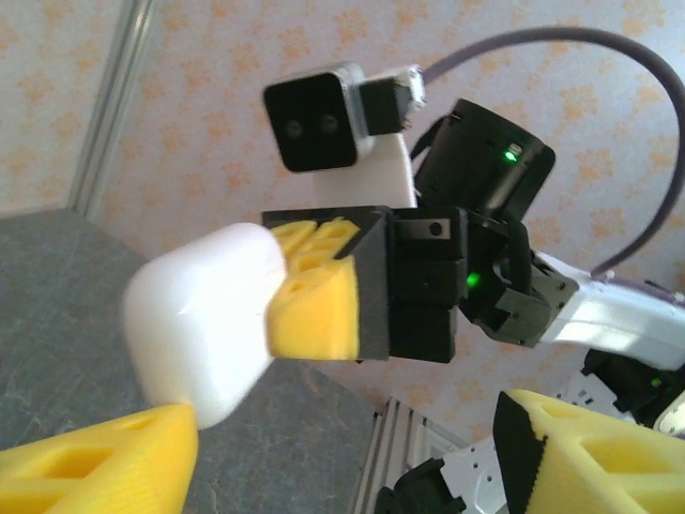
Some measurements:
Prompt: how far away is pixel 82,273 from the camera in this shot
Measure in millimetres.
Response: 675 millimetres

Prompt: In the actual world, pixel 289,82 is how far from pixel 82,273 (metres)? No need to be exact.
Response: 0.64 metres

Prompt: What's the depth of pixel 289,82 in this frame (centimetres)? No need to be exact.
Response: 18 centimetres

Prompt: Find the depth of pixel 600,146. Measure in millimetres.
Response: 614 millimetres

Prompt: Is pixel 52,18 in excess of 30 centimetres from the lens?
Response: Yes

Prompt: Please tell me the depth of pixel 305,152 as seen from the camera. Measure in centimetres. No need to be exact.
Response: 19 centimetres

